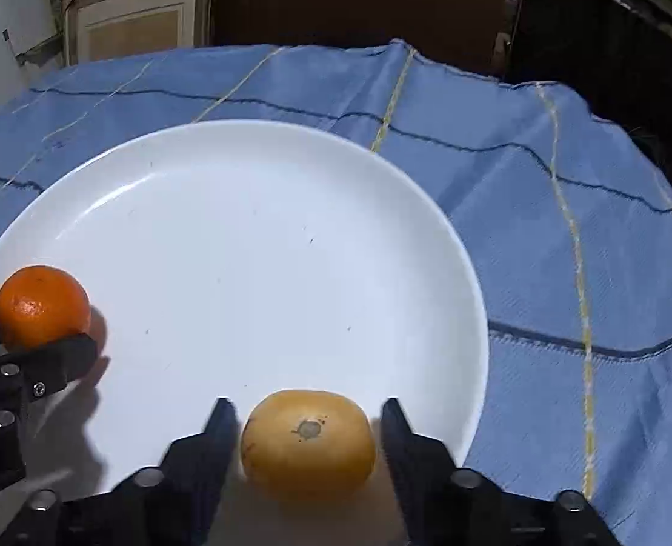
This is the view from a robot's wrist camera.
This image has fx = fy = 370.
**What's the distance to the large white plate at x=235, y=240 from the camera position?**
19.2 cm

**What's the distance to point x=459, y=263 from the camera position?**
15.5 cm

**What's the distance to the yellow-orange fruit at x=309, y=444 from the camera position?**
9.8 cm

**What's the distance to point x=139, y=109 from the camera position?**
30.2 cm

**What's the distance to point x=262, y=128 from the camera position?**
21.3 cm

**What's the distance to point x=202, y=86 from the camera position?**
32.6 cm

